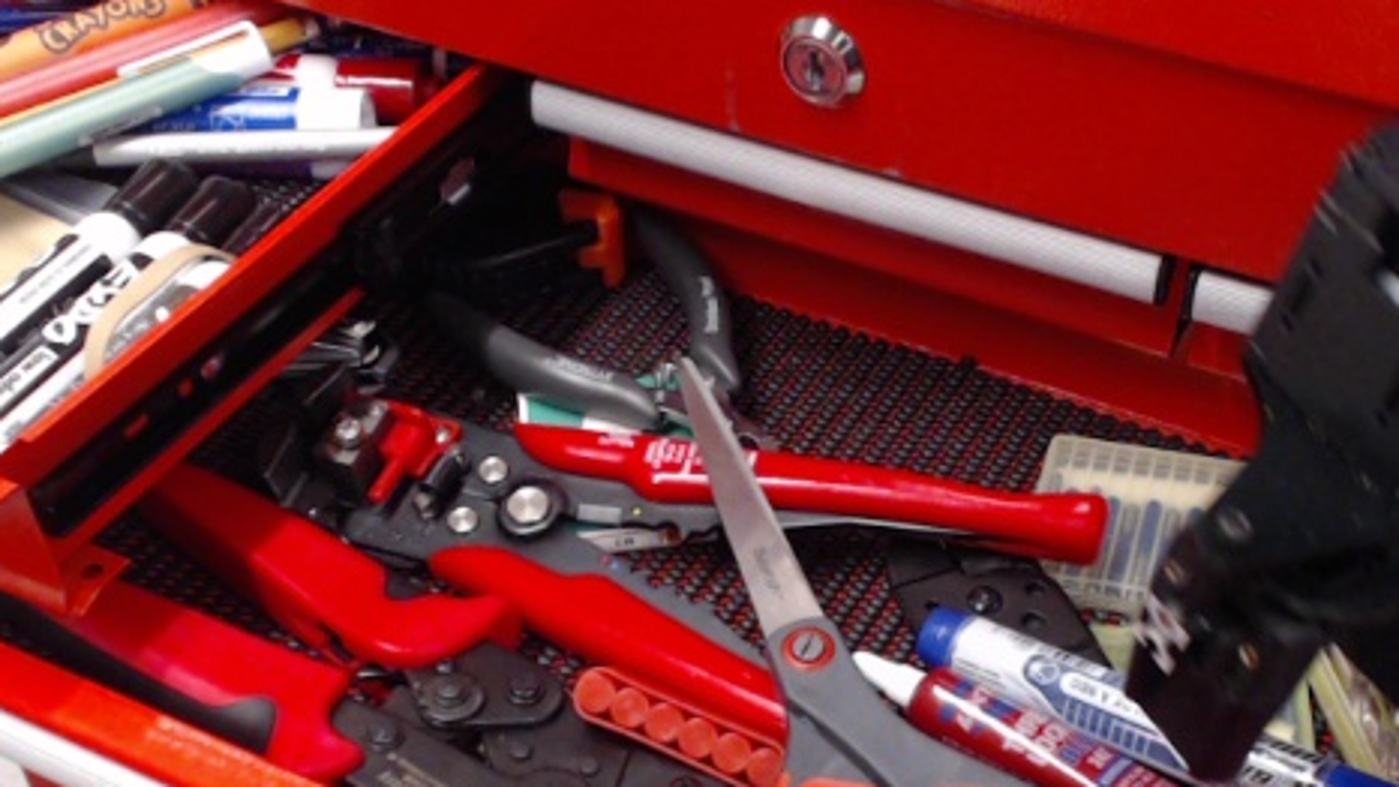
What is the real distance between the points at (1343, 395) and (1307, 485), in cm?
1.6
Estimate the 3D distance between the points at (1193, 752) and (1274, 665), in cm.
3.4
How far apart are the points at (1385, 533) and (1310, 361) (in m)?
0.032
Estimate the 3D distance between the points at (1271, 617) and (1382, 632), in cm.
7.7
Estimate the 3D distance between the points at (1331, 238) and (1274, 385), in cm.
2.9
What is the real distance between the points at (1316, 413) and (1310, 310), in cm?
1.7
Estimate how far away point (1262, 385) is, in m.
0.308
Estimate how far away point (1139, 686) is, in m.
0.336
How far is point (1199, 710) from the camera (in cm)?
32.6
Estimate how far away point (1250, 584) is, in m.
0.293
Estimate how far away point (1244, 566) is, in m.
0.280
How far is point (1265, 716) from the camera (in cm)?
31.2
